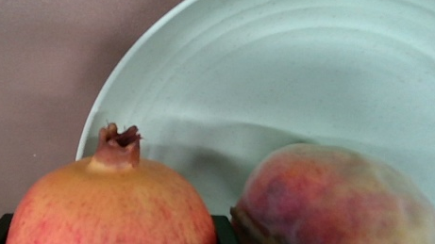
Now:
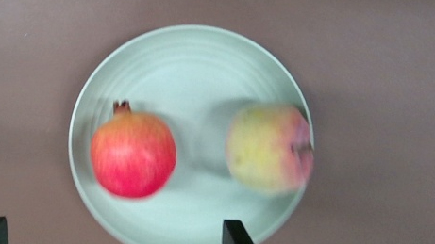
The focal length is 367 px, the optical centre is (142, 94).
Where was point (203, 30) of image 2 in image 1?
out of view
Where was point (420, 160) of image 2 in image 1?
out of view
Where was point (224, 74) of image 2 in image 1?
[405, 67]
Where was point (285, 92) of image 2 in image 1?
out of view
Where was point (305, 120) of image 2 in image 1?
out of view
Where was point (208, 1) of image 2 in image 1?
out of view
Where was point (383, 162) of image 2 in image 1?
out of view
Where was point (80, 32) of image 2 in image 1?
out of view
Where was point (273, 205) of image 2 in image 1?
out of view
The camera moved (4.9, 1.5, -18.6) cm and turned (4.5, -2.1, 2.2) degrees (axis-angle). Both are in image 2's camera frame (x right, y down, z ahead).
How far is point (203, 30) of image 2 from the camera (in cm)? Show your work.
Same point in image 1: out of view, so can't triangulate
Estimated depth ≈ 33.6 cm
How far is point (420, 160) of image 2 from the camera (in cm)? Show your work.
Same point in image 1: out of view, so can't triangulate
Estimated depth ≈ 34.9 cm
